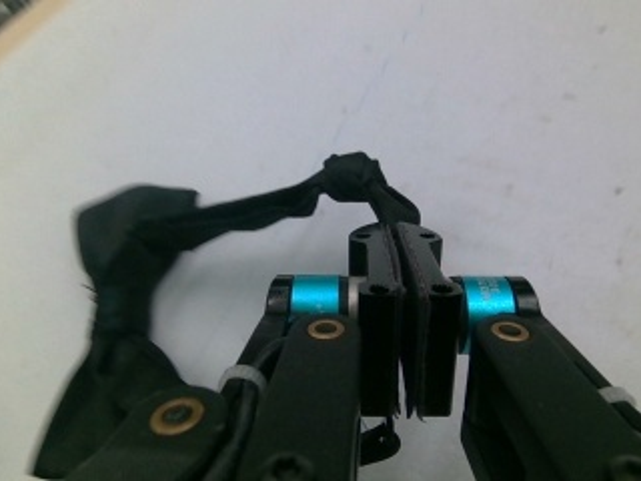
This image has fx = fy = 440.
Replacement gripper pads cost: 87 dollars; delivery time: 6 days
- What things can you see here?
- Robot gripper, knotted black fabric, pale surface
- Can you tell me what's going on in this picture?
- A black robotic gripper with blue metallic parts is pinching a knotted strip of dark fabric above a pale, lightly marked surface.
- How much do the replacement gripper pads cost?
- 87 dollars
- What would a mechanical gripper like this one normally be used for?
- Grasping and holding objects
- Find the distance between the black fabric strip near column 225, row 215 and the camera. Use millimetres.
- 144 millimetres
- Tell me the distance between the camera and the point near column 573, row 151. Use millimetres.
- 152 millimetres
